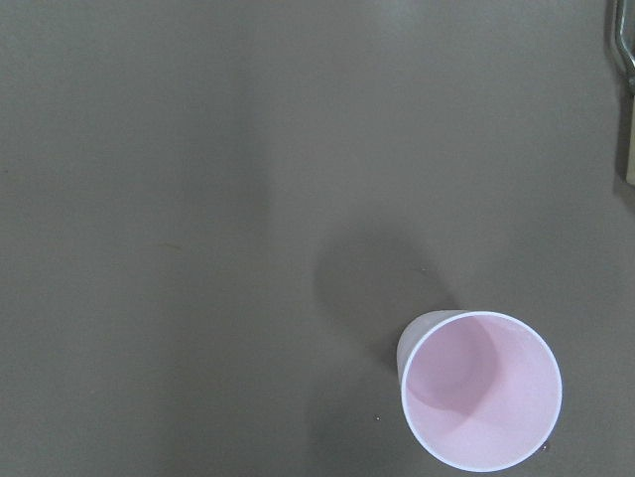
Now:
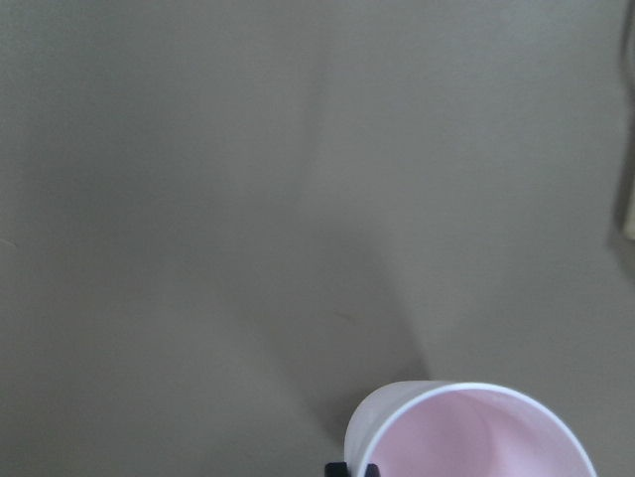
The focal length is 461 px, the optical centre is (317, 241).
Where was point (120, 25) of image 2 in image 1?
[237, 85]
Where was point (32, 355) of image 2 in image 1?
[211, 332]
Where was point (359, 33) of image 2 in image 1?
[413, 59]
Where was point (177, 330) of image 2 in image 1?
[310, 301]
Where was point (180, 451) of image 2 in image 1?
[325, 389]
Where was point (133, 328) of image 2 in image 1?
[279, 304]
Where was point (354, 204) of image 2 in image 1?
[428, 190]
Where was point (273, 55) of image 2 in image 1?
[351, 88]
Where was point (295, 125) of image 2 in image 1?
[375, 138]
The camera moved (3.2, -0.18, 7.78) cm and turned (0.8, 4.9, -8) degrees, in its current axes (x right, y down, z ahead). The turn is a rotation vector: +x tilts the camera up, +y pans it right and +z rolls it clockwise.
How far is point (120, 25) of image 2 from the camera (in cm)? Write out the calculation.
Same point in image 1: (237, 85)
Lens distortion: small
Corrected for the turn = (237, 85) rotated by (-0.8, -4.9, 8) degrees = (219, 77)
Parallax in x = 219 − 120 = 99 px
Pixels from centre = 219 − 317 = -98 px
Depth = (focal length × move right − pixels from centre × move ahead) ÷ parallax = (461 × 3.2 − (-98) × 7.78) ÷ 99 = (1475.2 − (-762.44)) ÷ 99 = 2237.64 ÷ 99 = 22.6 cm
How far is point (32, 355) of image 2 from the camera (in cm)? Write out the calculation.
Same point in image 1: (211, 332)
Lens distortion: small
Corrected for the turn = (211, 332) rotated by (-0.8, -4.9, 8) degrees = (156, 322)
Parallax in x = 156 − 32 = 124 px
Pixels from centre = 156 − 317 = -161 px
Depth = (focal length × move right − pixels from centre × move ahead) ÷ parallax = (461 × 3.2 − (-161) × 7.78) ÷ 124 = (1475.2 − (-1252.58)) ÷ 124 = 2727.78 ÷ 124 = 22.0 cm
